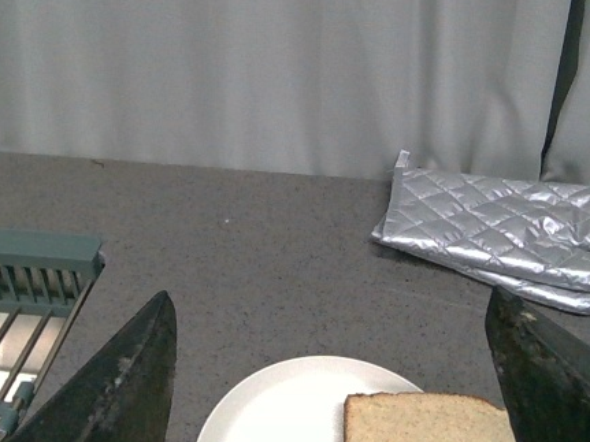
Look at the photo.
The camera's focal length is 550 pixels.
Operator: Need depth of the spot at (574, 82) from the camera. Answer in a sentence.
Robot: From where the picture was taken, the spot at (574, 82) is about 23.2 in away.
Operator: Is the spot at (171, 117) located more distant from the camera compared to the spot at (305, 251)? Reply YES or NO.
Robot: YES
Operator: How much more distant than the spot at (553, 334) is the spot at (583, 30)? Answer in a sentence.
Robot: From the camera, the spot at (583, 30) is more distant than the spot at (553, 334) by 18.6 in.
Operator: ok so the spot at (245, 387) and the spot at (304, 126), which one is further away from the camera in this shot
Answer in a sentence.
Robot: Of the spot at (245, 387) and the spot at (304, 126), the one sitting further away is the spot at (304, 126).
